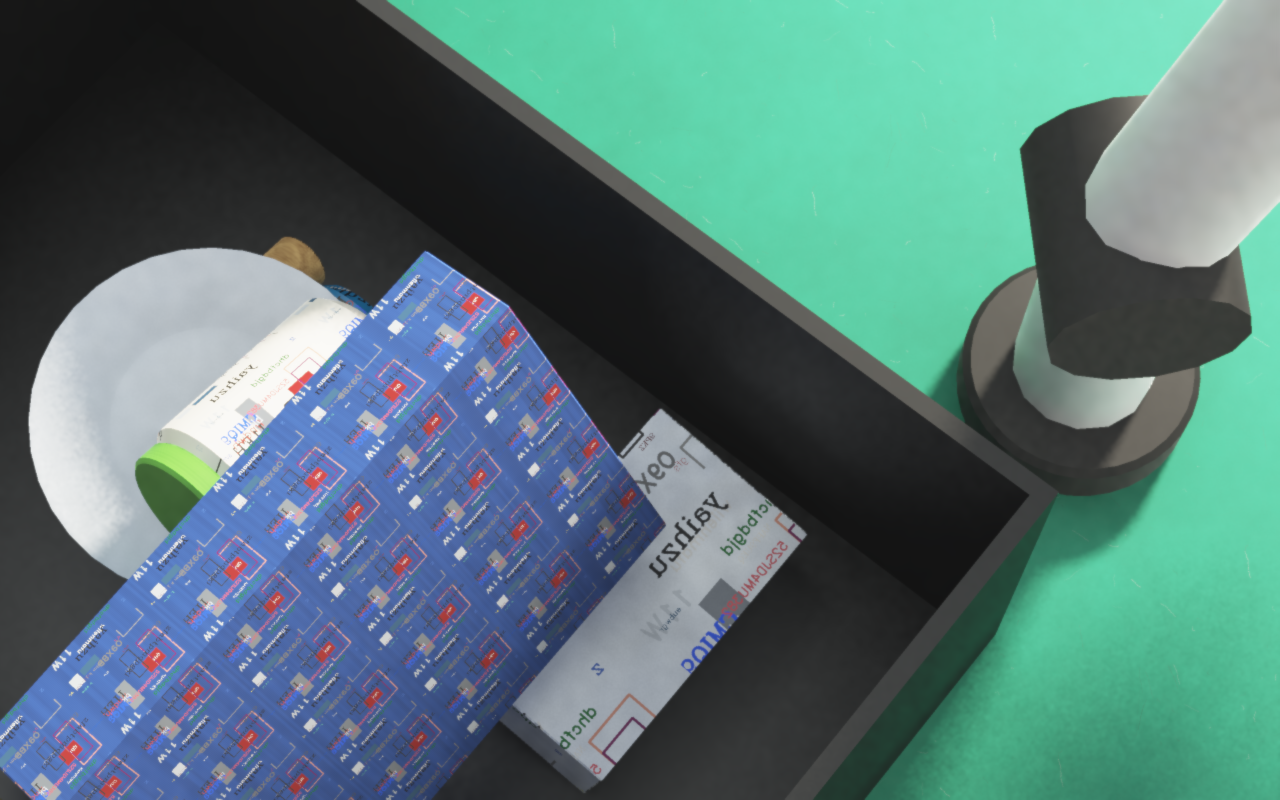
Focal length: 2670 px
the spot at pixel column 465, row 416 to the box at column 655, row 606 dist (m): 0.2
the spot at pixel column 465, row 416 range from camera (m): 1.2
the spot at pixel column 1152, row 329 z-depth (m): 1.2
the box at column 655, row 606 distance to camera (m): 1.3
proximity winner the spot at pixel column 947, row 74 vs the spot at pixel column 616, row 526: spot at pixel column 616, row 526
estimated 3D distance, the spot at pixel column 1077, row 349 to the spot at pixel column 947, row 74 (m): 0.3
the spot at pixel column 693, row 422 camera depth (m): 1.4
